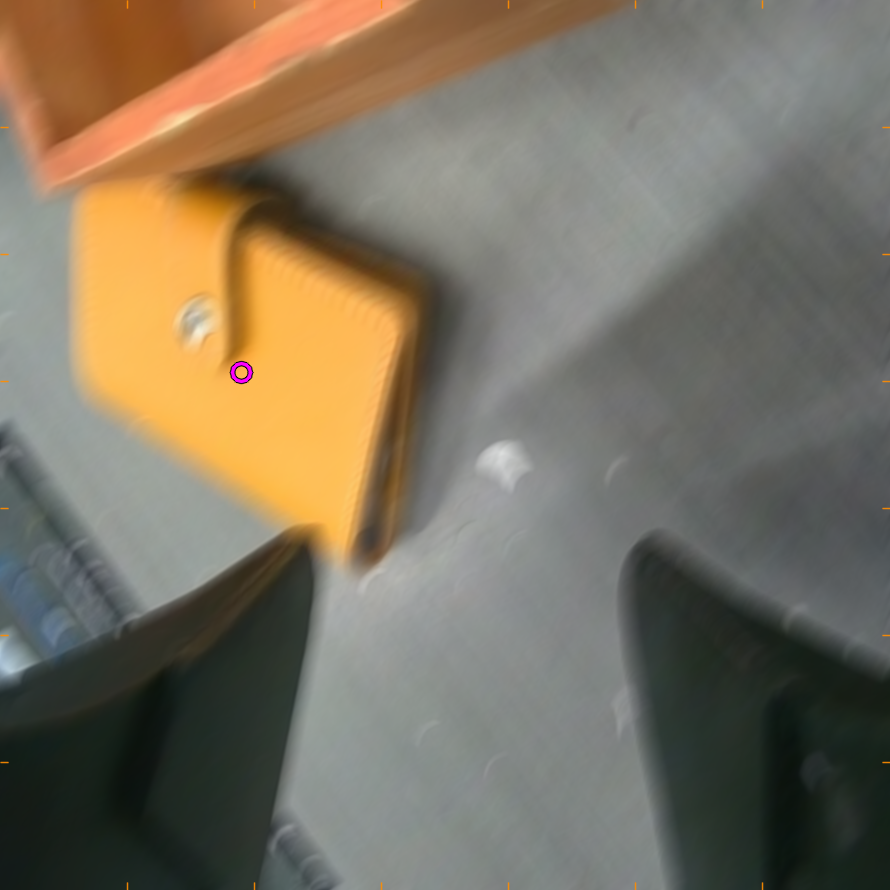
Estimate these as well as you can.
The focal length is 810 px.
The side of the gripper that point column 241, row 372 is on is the left.
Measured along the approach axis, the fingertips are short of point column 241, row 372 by 53 mm.
